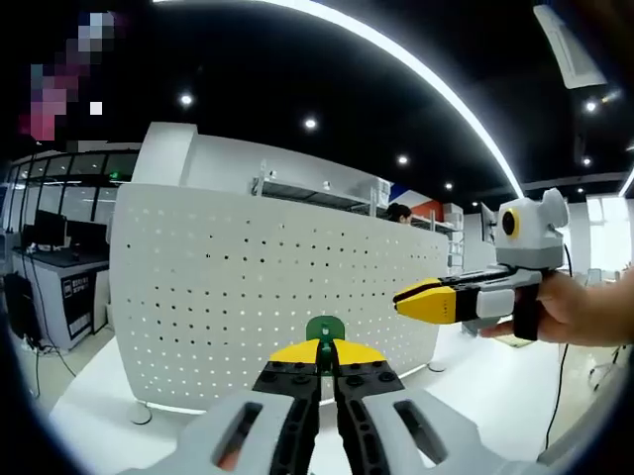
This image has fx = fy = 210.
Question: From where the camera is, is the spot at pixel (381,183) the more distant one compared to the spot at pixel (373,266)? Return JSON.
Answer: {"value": true}

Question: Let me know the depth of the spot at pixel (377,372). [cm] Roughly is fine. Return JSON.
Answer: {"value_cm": 7}

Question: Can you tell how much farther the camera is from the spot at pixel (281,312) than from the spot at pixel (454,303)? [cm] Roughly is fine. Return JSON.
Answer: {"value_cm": 16}

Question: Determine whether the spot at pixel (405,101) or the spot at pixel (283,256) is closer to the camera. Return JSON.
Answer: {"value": "spot at pixel (283,256)"}

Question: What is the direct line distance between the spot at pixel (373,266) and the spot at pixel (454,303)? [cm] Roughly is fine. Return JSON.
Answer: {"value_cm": 24}

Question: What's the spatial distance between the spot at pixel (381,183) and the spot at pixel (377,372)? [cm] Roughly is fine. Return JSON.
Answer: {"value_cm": 314}

